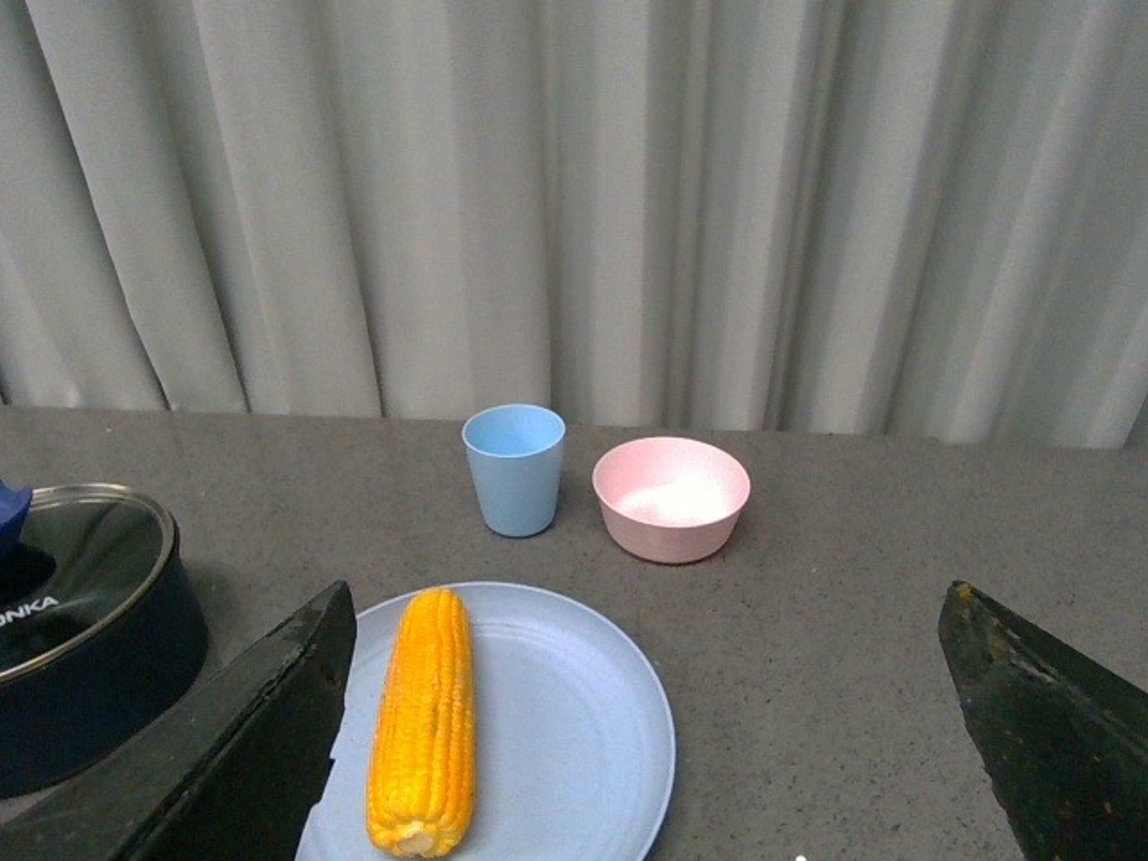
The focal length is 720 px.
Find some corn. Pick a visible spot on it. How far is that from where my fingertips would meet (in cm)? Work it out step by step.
Where the fingertips would meet: at (630, 599), depth ≈ 10.0 cm
Corn: at (422, 718), depth ≈ 36.1 cm
Forward = object depth − fingertip depth = 36.1 − 10.0 = 26.1 cm
Right of the fingertips ≈ -8.5 cm
Down from the fingertips ≈ 11.9 cm
Distance = √(forward² + right² + down²) = √(26.1² + (-8.5)² + 11.9²) = 29.9 cm
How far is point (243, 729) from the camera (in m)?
0.072
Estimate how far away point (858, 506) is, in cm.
59.8
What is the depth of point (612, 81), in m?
0.569
